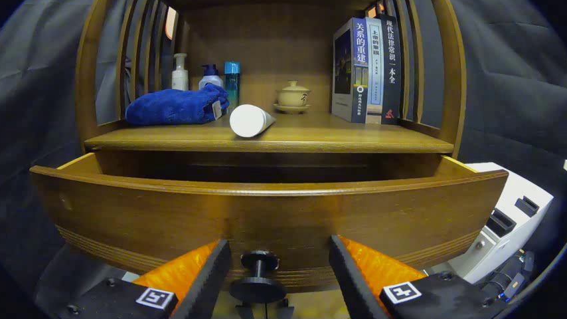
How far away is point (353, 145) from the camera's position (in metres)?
0.25

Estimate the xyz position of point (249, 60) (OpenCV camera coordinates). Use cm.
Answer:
(-9.6, -32.5, 55.6)

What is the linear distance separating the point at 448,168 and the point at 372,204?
186 millimetres

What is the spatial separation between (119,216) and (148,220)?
34 millimetres

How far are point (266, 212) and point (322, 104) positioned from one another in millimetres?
538

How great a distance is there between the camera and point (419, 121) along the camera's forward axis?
0.35 m

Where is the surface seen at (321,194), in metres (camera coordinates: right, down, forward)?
(0.025, 0.026, 0.139)

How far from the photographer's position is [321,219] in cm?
14.6

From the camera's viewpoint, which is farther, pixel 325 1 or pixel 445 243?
pixel 325 1

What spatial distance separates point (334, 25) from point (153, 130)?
58.2 centimetres

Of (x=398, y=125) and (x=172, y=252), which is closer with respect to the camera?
(x=172, y=252)

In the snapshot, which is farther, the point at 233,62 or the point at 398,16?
the point at 233,62

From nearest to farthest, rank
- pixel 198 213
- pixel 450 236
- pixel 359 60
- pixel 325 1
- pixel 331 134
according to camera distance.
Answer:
pixel 198 213 < pixel 450 236 < pixel 331 134 < pixel 359 60 < pixel 325 1

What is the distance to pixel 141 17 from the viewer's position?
0.915 ft

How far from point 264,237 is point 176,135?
20.7cm

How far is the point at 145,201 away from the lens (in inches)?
5.36

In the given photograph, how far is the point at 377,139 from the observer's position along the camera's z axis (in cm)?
27.4

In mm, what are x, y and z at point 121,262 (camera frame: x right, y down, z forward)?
(-173, 128, 159)

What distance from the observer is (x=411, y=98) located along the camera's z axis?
37.3 centimetres

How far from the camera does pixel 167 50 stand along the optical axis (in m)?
0.46

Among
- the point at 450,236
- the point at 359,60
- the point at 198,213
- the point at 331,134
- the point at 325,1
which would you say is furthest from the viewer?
the point at 325,1

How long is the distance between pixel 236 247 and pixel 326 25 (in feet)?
2.18

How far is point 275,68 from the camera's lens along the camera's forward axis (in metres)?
0.57
